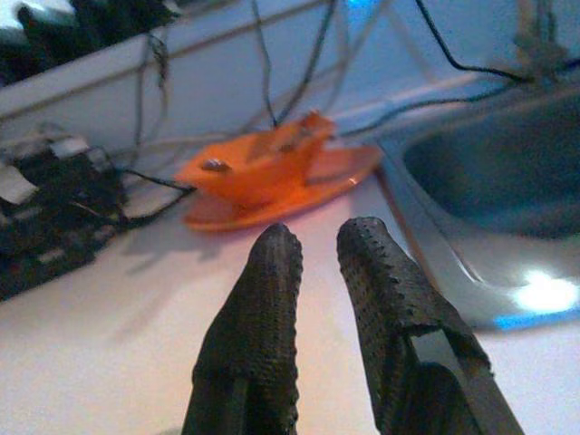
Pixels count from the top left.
Distance, point (138, 223) to point (5, 39) in cm? Tell me briefly.
Looks like 46.1 centimeters.

What's the depth to point (138, 223) in cm? Tell me briefly.
Depth: 47.3 centimeters.

Quick one: point (235, 145) or point (33, 79), which is farther out from the camera? Tell me briefly.
Point (33, 79) is the farther one.

